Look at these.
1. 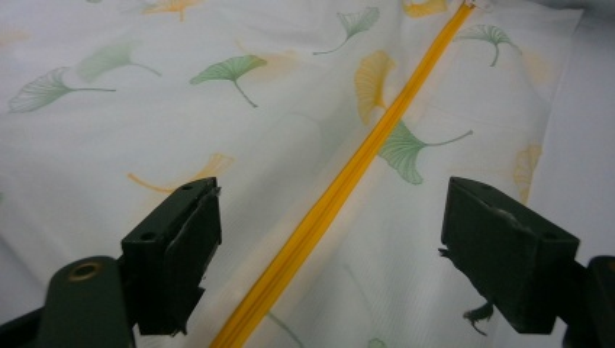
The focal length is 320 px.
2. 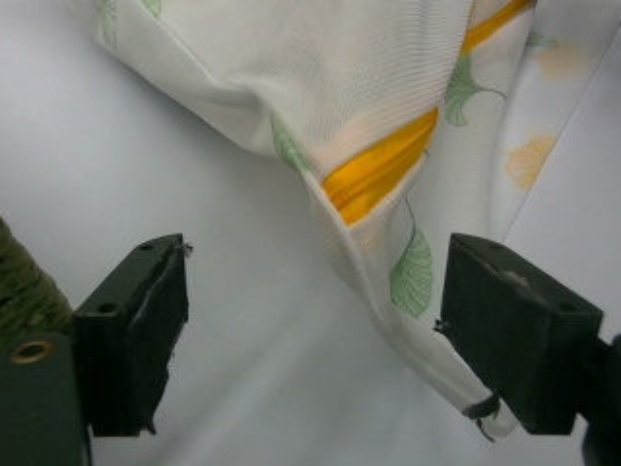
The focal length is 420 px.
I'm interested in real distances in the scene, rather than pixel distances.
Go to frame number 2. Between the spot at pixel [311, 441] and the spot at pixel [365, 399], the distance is 26 millimetres.
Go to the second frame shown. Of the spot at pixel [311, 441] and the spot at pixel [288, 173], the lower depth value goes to the spot at pixel [311, 441].
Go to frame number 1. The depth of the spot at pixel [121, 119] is 197 millimetres.
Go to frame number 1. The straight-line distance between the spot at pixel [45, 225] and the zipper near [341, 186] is 149 millimetres.
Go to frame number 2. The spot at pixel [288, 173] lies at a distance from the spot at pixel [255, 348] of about 98 millimetres.
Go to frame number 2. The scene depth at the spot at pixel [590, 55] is 320 millimetres.
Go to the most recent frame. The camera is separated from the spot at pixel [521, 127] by 266 millimetres.
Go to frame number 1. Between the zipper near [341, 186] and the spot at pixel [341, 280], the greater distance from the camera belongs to the zipper near [341, 186].
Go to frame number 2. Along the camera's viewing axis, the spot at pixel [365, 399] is 163 millimetres out.
